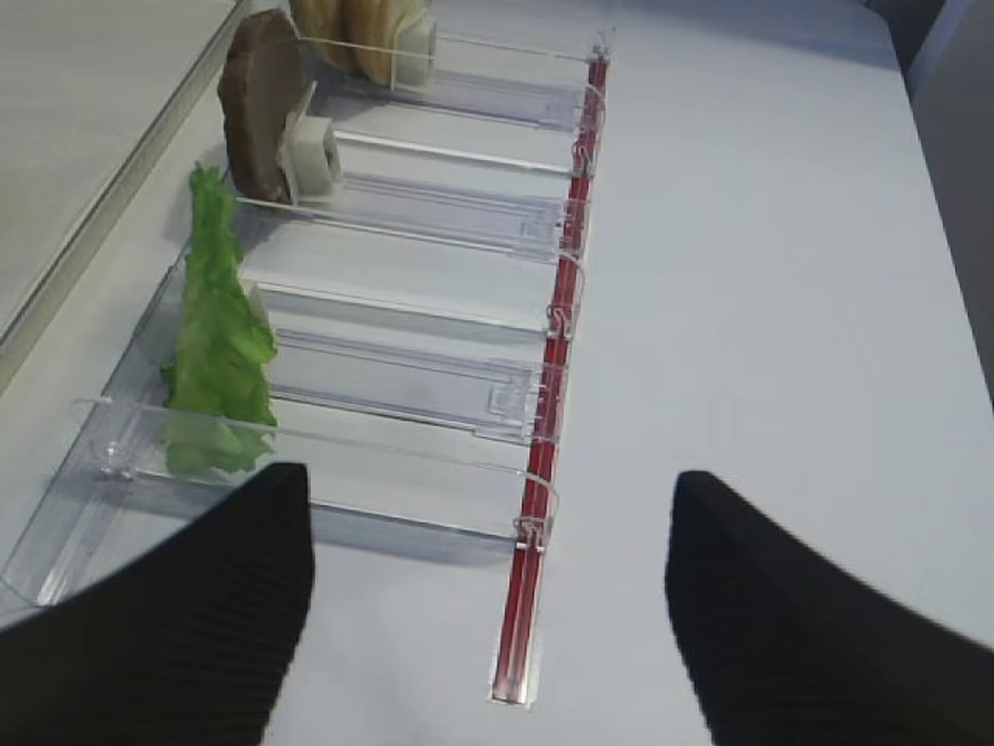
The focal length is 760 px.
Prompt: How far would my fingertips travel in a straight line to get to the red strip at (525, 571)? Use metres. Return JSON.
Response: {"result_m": 0.176}

